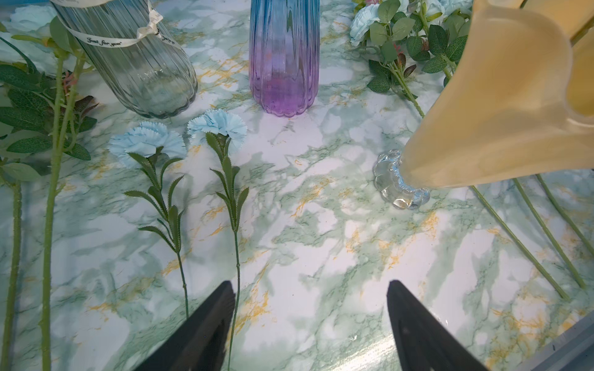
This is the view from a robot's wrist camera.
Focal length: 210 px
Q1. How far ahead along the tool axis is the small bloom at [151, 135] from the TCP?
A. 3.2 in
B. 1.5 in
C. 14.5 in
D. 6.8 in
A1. D

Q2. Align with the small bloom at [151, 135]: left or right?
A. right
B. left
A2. B

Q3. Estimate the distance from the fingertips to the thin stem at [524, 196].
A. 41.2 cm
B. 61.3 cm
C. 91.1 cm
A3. A

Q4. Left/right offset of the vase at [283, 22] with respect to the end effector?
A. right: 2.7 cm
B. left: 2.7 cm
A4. B

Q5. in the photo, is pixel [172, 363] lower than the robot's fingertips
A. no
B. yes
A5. B

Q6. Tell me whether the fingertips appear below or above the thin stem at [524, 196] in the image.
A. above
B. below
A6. B

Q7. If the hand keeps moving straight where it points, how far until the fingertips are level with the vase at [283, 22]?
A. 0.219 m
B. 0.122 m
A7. A

